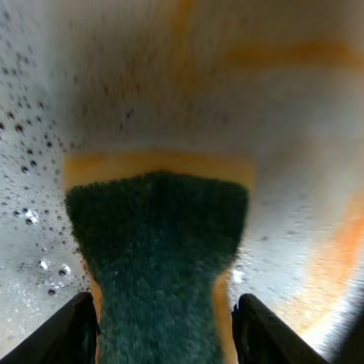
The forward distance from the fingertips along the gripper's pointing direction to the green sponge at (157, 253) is 2 cm.
